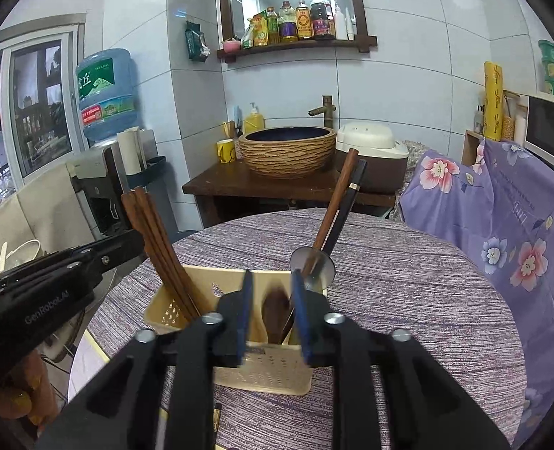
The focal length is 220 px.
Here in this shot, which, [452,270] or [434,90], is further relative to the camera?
[434,90]

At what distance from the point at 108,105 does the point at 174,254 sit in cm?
82.7

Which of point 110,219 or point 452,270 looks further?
point 110,219

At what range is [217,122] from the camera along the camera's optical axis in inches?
40.19

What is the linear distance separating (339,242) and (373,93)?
0.815 m

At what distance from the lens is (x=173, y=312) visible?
0.187m

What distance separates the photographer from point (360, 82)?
825 millimetres

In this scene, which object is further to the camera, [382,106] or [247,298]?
[382,106]

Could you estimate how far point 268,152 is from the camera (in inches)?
27.62

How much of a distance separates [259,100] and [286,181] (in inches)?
21.65

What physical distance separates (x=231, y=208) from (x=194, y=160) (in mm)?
274

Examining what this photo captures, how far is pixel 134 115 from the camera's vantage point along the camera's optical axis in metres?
0.725

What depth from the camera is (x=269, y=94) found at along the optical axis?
97.5 centimetres

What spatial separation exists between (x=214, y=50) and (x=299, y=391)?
1.303 metres

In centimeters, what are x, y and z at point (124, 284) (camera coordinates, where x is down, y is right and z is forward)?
(12.7, -32.0, 37.9)

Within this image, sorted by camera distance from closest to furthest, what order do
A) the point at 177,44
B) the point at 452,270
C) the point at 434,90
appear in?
the point at 452,270, the point at 177,44, the point at 434,90

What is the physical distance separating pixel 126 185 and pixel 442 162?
111.7 cm

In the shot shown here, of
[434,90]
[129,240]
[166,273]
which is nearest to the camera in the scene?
[129,240]

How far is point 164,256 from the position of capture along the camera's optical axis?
18.2cm

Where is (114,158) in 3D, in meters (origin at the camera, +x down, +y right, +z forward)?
(-0.243, -0.600, 0.635)

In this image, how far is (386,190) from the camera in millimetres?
618

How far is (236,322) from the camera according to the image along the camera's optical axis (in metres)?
0.073

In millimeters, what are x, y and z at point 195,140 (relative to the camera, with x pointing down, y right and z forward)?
(-368, -357, 879)
